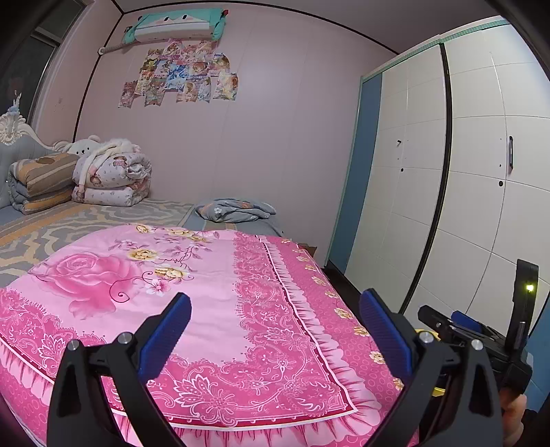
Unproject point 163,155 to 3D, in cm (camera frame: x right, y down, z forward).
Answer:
(-100.8, -70.8, 162.8)

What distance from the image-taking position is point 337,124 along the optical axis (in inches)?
69.55

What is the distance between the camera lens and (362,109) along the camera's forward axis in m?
1.656

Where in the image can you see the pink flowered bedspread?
[191,296]

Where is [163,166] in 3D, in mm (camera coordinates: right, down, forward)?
(-1017, -613, 1655)

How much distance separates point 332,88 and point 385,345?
2212 mm

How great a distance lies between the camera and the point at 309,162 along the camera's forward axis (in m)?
1.839

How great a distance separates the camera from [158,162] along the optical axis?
5.375 ft

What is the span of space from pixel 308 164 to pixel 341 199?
0.474 metres

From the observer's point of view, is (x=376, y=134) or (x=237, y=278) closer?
(x=237, y=278)

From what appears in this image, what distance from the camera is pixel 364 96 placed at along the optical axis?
159.9cm

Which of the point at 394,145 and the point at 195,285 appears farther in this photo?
the point at 394,145

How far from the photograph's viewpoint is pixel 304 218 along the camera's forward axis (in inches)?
77.75

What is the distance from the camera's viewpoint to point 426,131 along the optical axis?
92.0cm

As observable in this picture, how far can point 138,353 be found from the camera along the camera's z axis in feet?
0.189

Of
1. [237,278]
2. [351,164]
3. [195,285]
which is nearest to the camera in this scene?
[195,285]

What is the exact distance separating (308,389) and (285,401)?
45 millimetres

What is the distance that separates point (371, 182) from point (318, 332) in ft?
4.674
